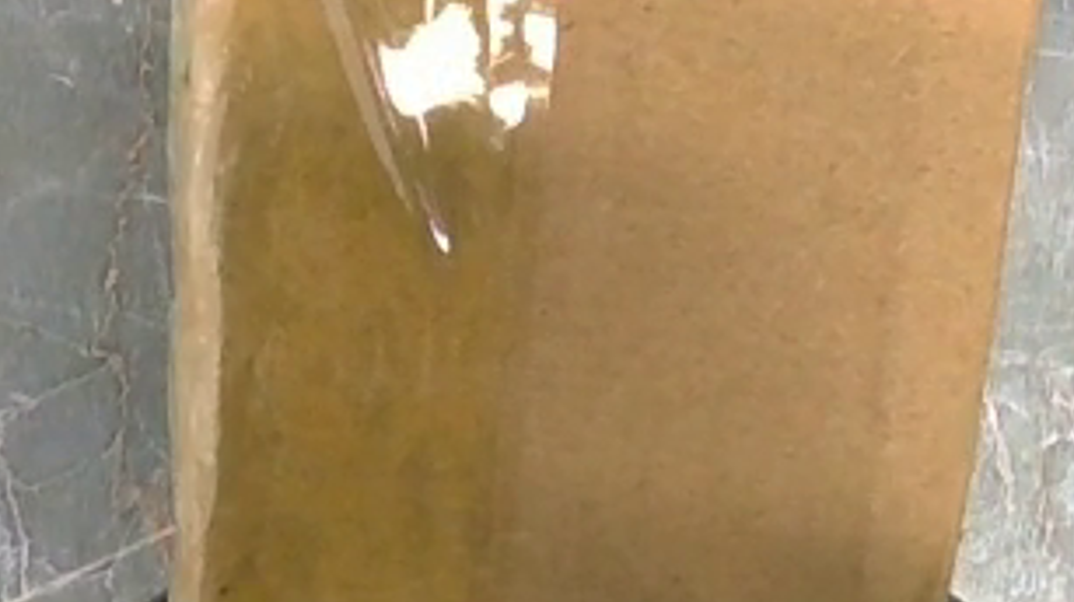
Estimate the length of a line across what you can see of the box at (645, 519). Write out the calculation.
Physical size ≈ 5.8 cm
Edges: (178, 490), (953, 539)
Size in pixels = √((953 − 178)² + (539 − 490)²) = 777 px
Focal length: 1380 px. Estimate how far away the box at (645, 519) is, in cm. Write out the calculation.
Depth = focal length × physical size ÷ size in pixels = 1380 × 5.8 ÷ 777 = 10.3 cm
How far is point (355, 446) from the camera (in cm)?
10.1
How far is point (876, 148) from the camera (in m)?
0.10
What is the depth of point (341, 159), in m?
0.10
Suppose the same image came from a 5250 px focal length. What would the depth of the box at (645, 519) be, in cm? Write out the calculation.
Depth = focal length × physical size ÷ size in pixels = 5250 × 5.8 ÷ 777 = 39.2 cm
